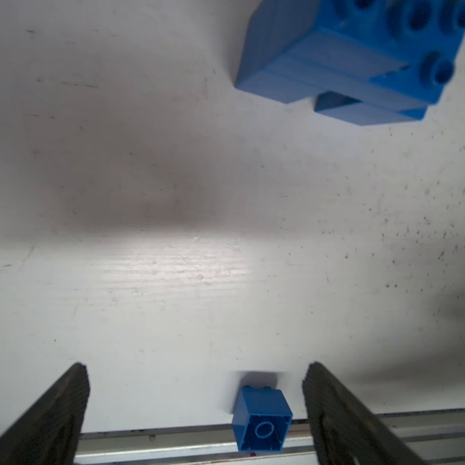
Question: Along the gripper's pointing direction, how far is the fingertip plane from the blue square lego brick seen at (262,415)?
(1) 0.028 m (2) 0.082 m (3) 0.040 m (4) 0.057 m
Answer: (3) 0.040 m

Question: Gripper needs to face the blue square lego brick seen at (262,415). What's the shift across and up/down?
(1) left by 0.045 m, up by 0.095 m (2) left by 0.045 m, down by 0.095 m (3) right by 0.045 m, down by 0.095 m (4) right by 0.045 m, up by 0.095 m
Answer: (3) right by 0.045 m, down by 0.095 m

